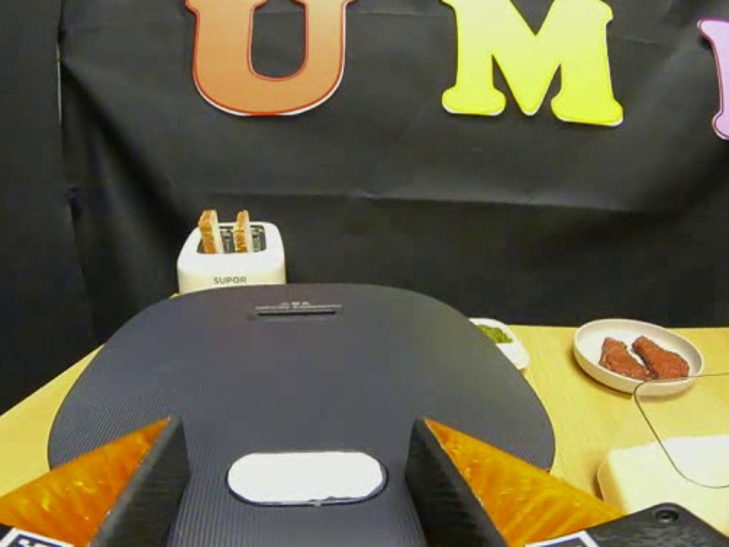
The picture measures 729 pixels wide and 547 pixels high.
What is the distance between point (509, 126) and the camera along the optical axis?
698 millimetres

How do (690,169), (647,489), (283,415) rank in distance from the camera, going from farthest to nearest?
(690,169) → (647,489) → (283,415)

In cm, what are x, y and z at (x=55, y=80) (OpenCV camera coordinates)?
(-55.9, -40.0, 63.7)

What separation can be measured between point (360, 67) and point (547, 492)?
0.722m

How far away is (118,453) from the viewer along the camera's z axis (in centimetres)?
11.4

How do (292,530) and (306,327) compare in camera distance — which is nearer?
(292,530)

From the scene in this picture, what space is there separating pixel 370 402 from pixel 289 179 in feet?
1.990

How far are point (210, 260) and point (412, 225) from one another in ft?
1.239

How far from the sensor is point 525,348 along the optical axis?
0.602 meters

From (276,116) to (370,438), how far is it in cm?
66.1

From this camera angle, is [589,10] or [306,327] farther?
[589,10]

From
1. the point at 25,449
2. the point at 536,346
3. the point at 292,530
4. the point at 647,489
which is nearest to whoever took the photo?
the point at 292,530

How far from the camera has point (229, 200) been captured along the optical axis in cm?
73.8

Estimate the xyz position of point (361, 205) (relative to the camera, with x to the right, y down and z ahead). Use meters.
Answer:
(-0.004, -0.124, 0.738)

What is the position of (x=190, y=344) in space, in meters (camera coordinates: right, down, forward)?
(-0.085, 0.041, 0.215)

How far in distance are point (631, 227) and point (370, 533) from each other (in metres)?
0.791

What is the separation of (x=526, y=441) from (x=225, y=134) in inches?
27.67

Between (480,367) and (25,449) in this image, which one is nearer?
(480,367)

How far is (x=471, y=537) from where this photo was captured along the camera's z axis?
89mm

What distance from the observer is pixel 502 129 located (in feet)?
2.298

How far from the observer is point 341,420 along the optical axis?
168 mm

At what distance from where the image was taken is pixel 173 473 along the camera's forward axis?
12.1 centimetres

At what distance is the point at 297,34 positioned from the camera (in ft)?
2.161
